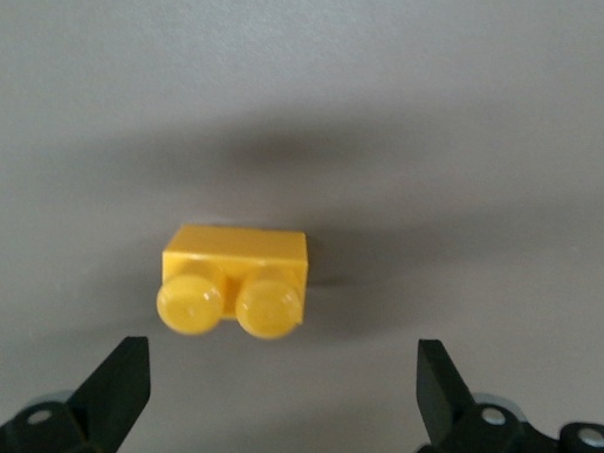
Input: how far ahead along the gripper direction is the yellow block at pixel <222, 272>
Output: 0.034 meters
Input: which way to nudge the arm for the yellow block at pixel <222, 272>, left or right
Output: Left
